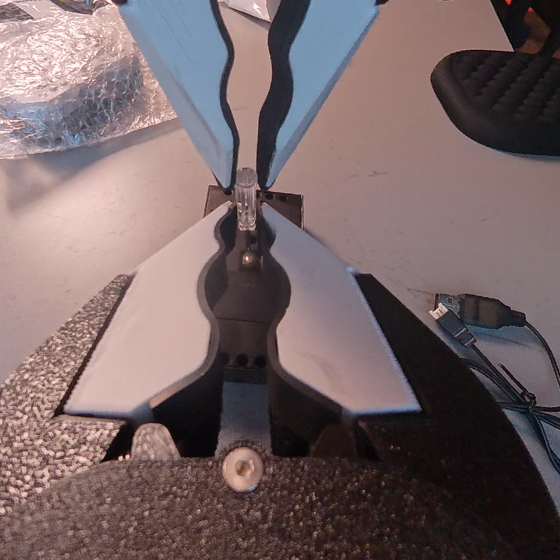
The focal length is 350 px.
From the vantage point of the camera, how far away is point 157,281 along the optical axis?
9.2 cm

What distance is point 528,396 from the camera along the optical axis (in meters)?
0.183

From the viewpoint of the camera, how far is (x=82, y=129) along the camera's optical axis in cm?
21.6

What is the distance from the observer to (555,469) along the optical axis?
18.4cm

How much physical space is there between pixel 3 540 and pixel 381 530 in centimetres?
4.8

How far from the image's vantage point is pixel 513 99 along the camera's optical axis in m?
0.293

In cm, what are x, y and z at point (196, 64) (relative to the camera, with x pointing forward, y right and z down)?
(8.3, -2.2, -5.5)

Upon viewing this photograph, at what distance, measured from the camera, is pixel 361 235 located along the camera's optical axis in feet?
0.759

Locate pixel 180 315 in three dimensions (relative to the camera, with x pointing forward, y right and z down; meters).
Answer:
(0.084, -0.024, 0.008)

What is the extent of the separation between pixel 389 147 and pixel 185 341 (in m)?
0.254

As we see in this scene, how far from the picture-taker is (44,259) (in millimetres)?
189

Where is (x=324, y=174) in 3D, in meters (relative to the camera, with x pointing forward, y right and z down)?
(0.252, 0.030, -0.079)

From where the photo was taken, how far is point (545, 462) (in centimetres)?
18.5

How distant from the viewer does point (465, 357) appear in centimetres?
20.3
